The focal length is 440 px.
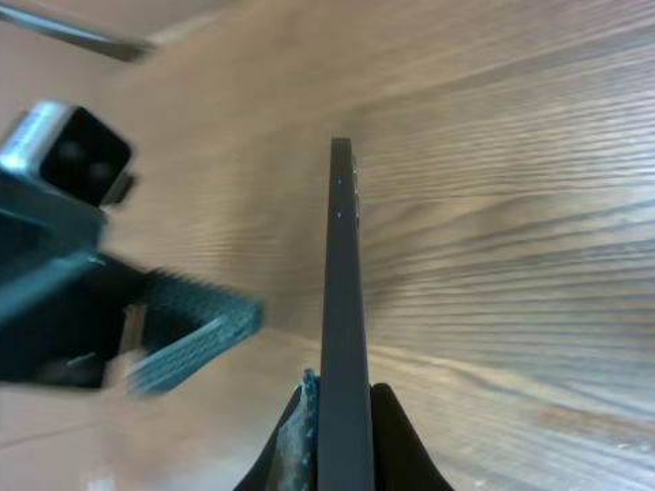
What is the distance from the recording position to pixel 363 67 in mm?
388

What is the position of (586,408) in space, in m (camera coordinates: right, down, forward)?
(0.159, 0.101, 0.261)

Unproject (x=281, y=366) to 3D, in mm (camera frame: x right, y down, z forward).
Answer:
(-47, 125, 465)

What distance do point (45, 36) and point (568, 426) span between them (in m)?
0.934

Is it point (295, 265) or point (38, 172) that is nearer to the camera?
point (38, 172)

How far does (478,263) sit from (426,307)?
56 mm

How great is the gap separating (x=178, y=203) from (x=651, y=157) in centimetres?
54.7

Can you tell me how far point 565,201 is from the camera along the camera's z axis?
26.9 centimetres

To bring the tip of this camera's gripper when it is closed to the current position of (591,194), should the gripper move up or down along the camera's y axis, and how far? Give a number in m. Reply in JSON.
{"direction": "up", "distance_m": 0.066}

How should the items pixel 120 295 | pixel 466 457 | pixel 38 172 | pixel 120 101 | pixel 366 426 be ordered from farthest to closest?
pixel 120 101
pixel 466 457
pixel 120 295
pixel 38 172
pixel 366 426

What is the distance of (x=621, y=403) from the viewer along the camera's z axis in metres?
0.247

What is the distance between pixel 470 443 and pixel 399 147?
23.4cm

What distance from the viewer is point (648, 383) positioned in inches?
9.37

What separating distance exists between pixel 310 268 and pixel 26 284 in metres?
0.303

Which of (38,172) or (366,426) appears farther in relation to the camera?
(38,172)

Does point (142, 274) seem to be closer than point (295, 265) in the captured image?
Yes

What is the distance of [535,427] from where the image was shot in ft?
0.927

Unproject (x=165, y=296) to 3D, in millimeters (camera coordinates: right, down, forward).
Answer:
(-88, 28, 249)

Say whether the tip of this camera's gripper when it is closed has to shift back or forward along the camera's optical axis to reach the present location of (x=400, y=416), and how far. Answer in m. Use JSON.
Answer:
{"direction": "back", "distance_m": 0.019}

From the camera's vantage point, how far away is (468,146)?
1.039ft

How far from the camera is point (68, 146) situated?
0.724 ft

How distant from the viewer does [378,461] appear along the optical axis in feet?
0.214

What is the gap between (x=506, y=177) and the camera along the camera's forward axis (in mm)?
297

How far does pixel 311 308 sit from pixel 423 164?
179 mm

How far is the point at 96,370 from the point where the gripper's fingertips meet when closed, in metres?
0.187

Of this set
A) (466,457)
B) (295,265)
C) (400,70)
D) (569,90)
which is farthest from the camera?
(295,265)

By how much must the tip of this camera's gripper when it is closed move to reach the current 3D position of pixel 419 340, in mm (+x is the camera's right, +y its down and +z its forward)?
(67, 41, 252)
